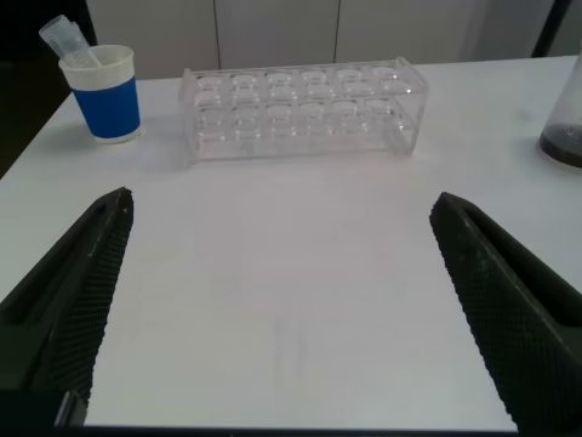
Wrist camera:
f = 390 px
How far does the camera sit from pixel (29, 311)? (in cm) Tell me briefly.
7.1cm.
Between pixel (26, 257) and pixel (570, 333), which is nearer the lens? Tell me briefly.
pixel (570, 333)
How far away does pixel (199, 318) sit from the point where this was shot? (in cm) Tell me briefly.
26.3cm, roughly.
